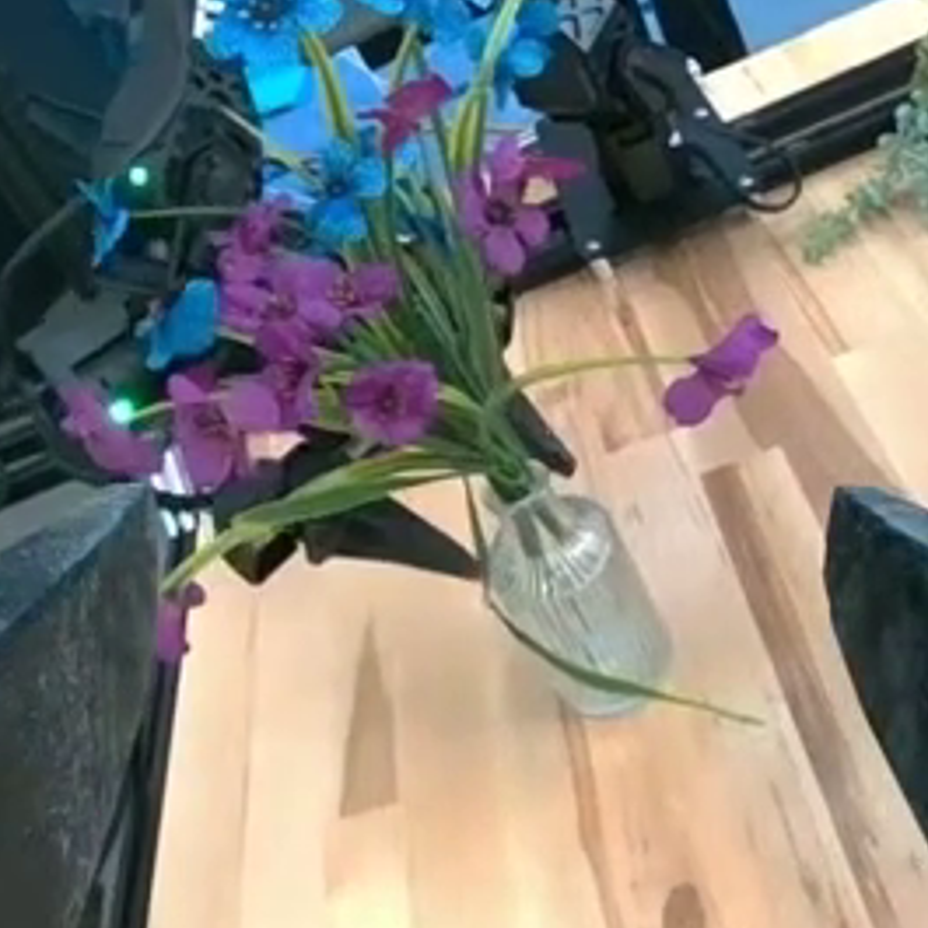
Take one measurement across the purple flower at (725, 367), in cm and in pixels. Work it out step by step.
Physical size ≈ 3.4 cm
Edge pixels: (668, 413), (772, 330)
Size in the image = √((772 − 668)² + (413 − 330)²) = 133 px
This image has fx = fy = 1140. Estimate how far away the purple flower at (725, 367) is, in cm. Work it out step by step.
Depth = focal length × physical size ÷ size in the image = 1140 × 3.4 ÷ 133 = 29.1 cm
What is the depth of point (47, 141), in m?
0.710
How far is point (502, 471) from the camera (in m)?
0.435
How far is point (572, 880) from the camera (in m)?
0.462
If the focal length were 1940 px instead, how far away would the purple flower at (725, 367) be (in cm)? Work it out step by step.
Depth = focal length × physical size ÷ size in the image = 1940 × 3.4 ÷ 133 = 49.6 cm
